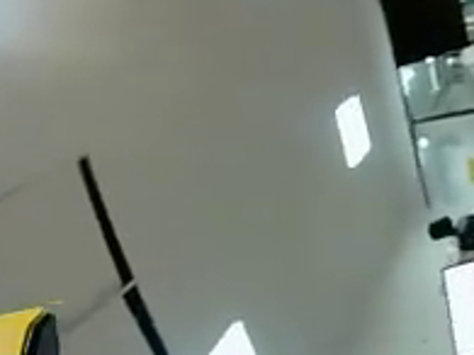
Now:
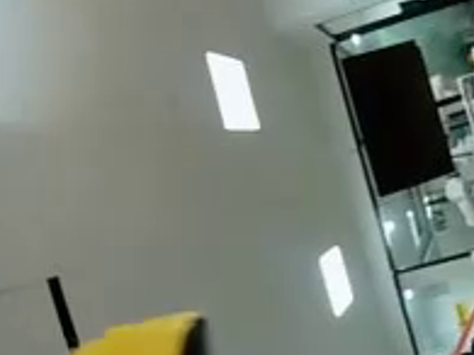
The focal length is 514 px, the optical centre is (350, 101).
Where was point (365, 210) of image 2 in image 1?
[385, 60]
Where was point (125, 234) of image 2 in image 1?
[150, 103]
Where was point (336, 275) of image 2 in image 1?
[352, 125]
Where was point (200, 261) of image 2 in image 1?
[222, 121]
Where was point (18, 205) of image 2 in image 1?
[46, 90]
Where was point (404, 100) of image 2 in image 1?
out of view
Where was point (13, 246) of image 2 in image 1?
[44, 131]
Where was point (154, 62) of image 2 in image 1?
out of view
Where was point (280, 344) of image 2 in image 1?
[297, 196]
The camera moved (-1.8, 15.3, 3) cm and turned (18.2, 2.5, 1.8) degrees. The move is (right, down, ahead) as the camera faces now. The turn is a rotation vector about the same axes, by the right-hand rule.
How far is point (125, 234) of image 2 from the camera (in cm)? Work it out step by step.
In image 1: (150, 103)
Lens distortion: too large to triangulate
Depth ≈ 218.9 cm
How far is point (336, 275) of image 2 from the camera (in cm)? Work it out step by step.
In image 1: (352, 125)
Lens distortion: too large to triangulate
Depth ≈ 473.2 cm
